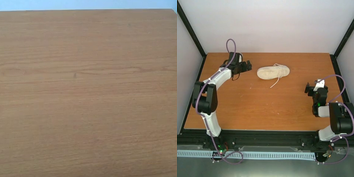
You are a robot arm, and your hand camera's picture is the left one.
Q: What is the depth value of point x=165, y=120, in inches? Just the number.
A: 9.9
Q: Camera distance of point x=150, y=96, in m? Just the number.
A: 0.281
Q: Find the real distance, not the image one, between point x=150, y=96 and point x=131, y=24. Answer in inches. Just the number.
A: 7.4
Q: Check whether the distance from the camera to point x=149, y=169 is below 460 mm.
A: yep
